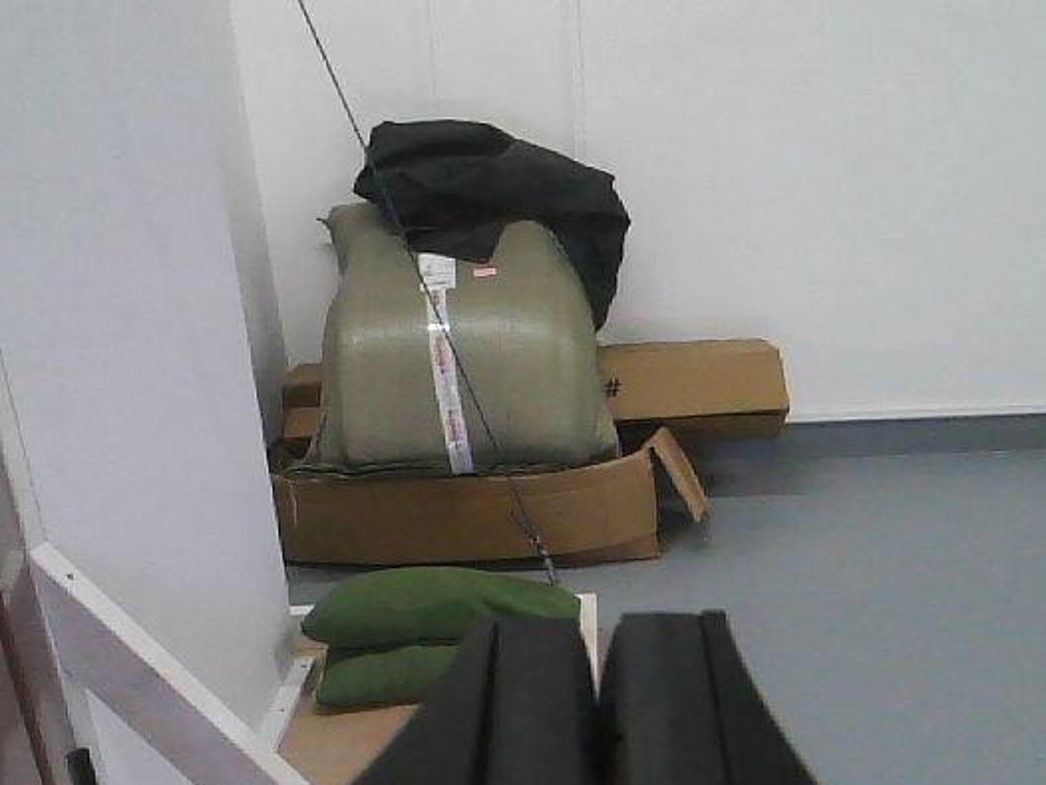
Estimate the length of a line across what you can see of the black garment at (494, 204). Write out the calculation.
True size ≈ 59.8 cm
Edge pixels: (368, 152), (621, 258)
Size in pixels = sqrt((621 - 368)^2 + (258 - 152)^2) = 274 px
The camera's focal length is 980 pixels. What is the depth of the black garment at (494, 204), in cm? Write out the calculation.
Depth = focal length * true size / size in pixels = 980 * 59.8 / 274 = 213.9 cm
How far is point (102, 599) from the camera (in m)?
1.012
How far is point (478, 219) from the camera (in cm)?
214.7
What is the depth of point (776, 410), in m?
2.280
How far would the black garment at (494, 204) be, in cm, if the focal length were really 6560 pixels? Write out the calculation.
Depth = focal length * true size / size in pixels = 6560 * 59.8 / 274 = 1431.7 cm
